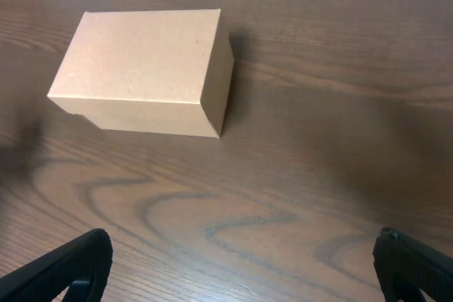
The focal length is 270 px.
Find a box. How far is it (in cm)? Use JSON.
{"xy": [144, 75], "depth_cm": 30.8}
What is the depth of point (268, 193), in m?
0.343
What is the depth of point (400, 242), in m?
0.083
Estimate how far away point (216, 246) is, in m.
0.330
